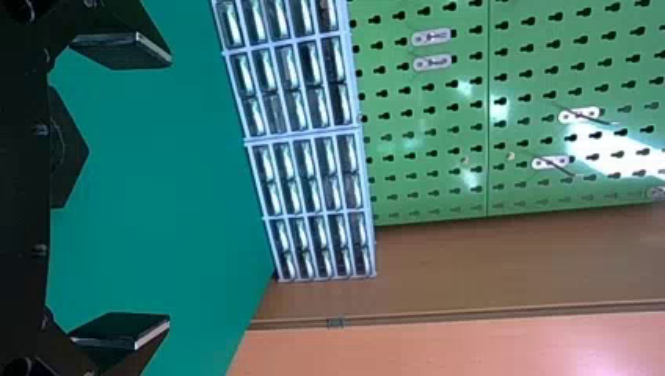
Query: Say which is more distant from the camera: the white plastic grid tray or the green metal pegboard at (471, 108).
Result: the green metal pegboard
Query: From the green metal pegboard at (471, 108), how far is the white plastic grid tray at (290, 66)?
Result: 39.9 cm
